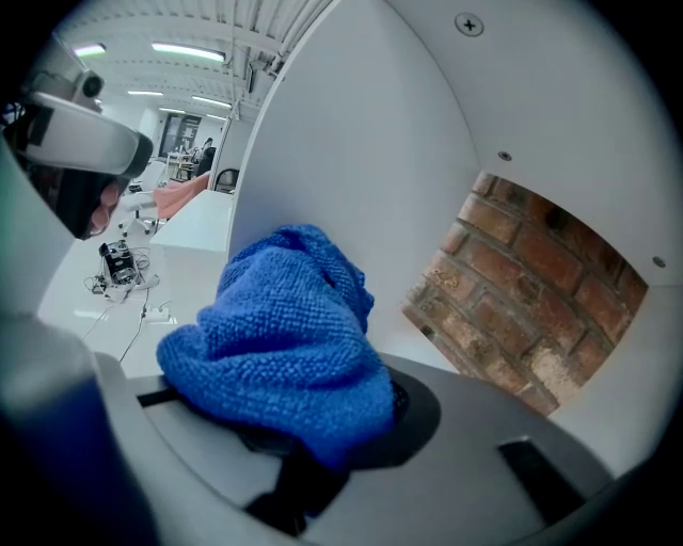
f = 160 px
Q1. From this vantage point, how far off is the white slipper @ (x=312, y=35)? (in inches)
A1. not visible

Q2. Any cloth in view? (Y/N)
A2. Y

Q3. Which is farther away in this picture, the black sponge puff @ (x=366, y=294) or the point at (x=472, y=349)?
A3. not found

